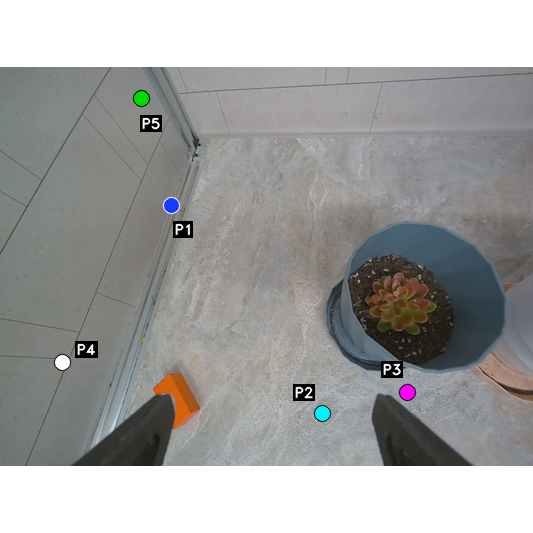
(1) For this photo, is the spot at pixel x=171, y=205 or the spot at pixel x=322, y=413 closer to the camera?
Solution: The spot at pixel x=322, y=413.
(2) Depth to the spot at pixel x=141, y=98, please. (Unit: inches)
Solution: 16.6 in.
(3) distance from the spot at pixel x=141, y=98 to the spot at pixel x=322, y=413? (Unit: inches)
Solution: 22.4 in.
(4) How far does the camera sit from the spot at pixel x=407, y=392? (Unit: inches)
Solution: 10.9 in.
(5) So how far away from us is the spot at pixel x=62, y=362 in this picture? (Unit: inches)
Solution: 12.4 in.
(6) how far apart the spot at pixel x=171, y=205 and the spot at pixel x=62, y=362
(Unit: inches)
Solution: 12.8 in.
